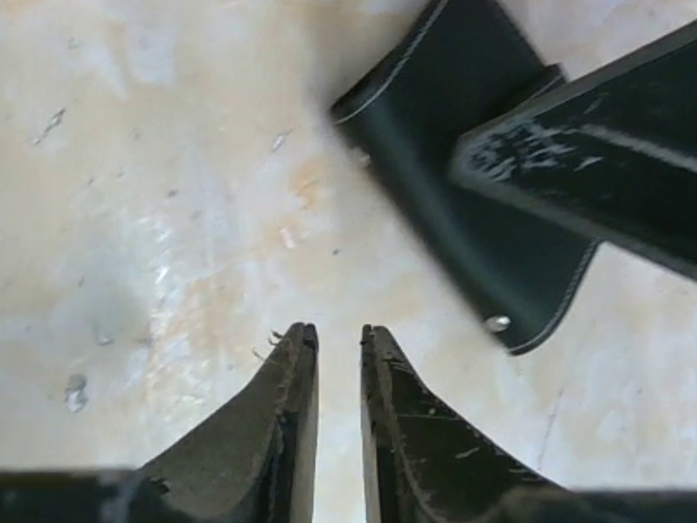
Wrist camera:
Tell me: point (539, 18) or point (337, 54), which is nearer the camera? Point (337, 54).
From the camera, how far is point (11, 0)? 0.172 meters.
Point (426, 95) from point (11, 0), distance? 0.113 meters.
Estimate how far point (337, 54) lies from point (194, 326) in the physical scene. 0.090 meters.
